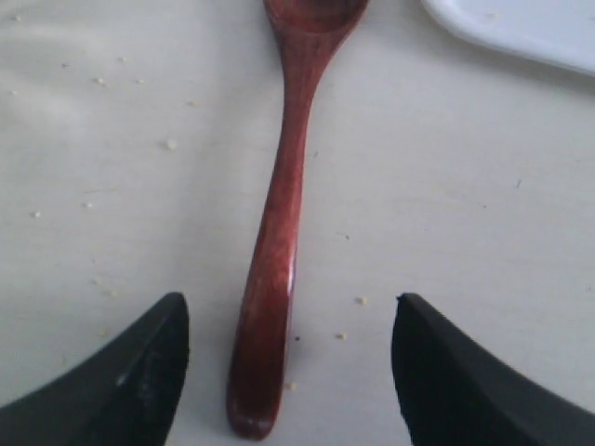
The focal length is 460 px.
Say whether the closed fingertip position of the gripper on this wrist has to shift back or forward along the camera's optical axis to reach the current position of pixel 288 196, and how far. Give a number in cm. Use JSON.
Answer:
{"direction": "forward", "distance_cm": 3.0}

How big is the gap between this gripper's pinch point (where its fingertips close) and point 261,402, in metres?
0.026

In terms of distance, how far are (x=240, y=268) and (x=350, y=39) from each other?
9.9cm

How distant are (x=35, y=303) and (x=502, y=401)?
12.5 cm

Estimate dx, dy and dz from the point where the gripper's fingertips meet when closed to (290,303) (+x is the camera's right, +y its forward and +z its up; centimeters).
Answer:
(-0.1, 2.0, 0.1)

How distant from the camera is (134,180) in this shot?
151 millimetres

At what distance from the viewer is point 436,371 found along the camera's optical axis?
0.090m

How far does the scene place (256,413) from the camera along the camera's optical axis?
0.417ft

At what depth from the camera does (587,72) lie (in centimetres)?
17.9

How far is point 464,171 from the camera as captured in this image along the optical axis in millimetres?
162

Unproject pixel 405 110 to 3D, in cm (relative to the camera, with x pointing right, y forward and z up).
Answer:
(4.1, 16.9, 3.4)

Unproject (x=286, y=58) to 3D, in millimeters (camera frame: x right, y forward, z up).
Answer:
(-3, 168, 53)

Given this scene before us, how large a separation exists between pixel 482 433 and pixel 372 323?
0.071 metres

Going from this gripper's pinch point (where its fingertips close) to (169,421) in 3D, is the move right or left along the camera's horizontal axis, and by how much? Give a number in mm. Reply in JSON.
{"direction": "left", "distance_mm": 27}

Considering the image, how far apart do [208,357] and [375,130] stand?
0.095m

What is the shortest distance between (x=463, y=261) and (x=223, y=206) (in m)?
0.080

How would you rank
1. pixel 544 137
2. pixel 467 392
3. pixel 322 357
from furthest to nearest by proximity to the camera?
pixel 544 137
pixel 322 357
pixel 467 392

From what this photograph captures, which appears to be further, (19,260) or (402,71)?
(402,71)

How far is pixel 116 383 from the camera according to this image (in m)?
0.075

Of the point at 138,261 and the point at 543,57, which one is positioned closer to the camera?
the point at 138,261

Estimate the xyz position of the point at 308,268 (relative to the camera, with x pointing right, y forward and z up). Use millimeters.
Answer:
(4, 146, -21)

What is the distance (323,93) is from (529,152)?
0.077 metres

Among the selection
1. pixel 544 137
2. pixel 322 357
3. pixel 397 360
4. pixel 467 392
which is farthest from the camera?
pixel 544 137

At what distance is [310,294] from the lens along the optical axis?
0.468ft

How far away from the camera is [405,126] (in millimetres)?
167

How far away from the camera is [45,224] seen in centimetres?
14.4
